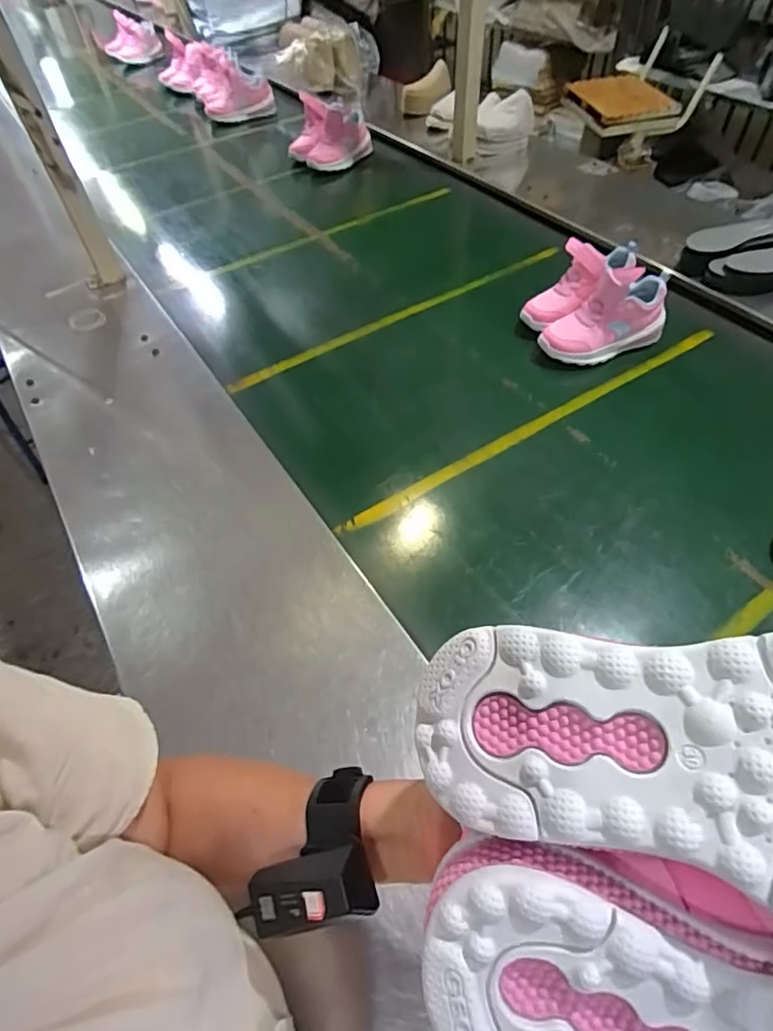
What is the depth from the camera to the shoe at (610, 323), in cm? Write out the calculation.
Edge pixels: (568, 364), (660, 276)
Physical span across the view ~ 19.3 cm
Span in the image = sqrt((660 - 568)**2 + (364 - 276)**2) = 127 px
Focal length ~ 530 px
Distance from the camera = focal length * physical span / span in the image = 530 * 19.3 / 127 = 80.5 cm
